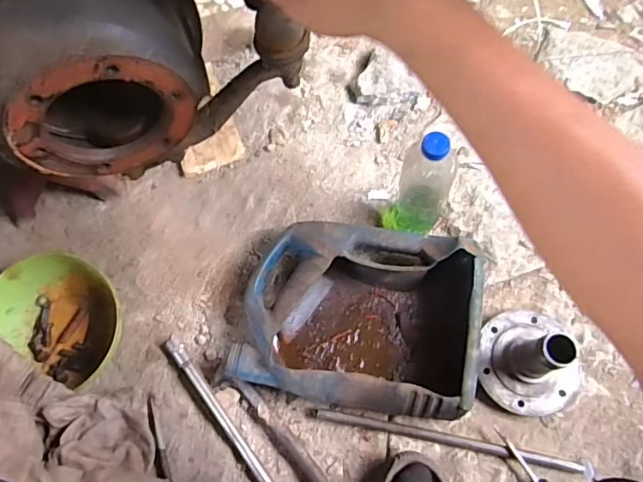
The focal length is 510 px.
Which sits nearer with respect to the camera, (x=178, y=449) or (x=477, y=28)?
(x=477, y=28)

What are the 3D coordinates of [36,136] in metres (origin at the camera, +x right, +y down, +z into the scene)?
(-0.221, -0.081, 0.393)

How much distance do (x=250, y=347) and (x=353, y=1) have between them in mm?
480

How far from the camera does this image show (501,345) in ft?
2.257

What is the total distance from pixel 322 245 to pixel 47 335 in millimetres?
415

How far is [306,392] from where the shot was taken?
642 millimetres

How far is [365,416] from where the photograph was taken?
68.2 cm

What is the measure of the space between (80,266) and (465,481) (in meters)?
0.597

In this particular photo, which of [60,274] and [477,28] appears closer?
[477,28]

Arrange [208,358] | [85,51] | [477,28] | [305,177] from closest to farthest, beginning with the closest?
[477,28] → [85,51] → [208,358] → [305,177]

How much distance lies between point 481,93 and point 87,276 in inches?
25.18

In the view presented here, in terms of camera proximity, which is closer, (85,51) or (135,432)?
(85,51)

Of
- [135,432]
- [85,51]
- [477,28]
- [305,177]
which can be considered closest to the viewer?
[477,28]

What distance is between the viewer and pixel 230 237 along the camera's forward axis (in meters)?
0.787

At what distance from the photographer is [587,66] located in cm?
85.1

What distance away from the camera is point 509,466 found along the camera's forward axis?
2.102ft

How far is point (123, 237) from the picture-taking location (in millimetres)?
789

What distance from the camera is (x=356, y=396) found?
634mm

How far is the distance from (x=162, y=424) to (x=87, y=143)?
0.401m

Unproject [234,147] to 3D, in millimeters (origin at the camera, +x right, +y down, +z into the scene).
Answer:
(-140, -149, 817)

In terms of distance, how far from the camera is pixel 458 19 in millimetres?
270

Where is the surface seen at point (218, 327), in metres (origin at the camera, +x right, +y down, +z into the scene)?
(-0.151, 0.126, 0.742)

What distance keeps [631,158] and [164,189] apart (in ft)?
2.277
